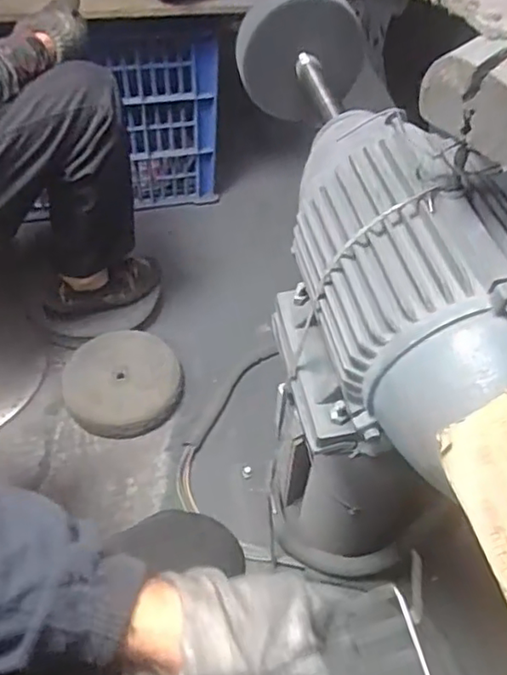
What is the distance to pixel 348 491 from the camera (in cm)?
90.5

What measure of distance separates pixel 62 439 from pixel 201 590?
32.26 inches

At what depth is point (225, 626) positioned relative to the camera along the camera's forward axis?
1.226 feet

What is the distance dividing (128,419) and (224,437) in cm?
18.0

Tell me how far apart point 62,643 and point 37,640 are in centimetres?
1.5

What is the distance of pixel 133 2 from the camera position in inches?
47.70

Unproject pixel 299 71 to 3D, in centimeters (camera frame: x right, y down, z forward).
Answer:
(6.5, -37.3, 85.2)

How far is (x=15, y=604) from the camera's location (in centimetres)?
37.5

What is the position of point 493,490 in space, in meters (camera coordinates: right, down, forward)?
(0.132, 0.084, 0.327)

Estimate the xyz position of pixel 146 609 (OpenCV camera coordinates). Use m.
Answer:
(-0.067, 0.172, 0.382)

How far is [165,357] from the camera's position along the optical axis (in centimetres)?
118.8

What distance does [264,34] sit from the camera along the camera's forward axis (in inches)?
33.38

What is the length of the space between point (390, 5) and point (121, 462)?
3.015ft

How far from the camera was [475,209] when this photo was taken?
1.579 feet

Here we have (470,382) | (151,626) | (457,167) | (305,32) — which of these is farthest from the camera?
(305,32)

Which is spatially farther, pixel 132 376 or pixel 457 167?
pixel 132 376

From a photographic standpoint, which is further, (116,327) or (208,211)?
(208,211)

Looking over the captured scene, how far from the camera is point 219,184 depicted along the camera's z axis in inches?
63.05

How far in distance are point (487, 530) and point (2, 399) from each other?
1037mm

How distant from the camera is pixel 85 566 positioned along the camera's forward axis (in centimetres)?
38.4

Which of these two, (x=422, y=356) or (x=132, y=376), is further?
(x=132, y=376)

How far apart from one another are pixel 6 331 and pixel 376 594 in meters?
0.94

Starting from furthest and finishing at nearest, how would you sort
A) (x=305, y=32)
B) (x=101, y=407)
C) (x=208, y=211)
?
(x=208, y=211) → (x=101, y=407) → (x=305, y=32)
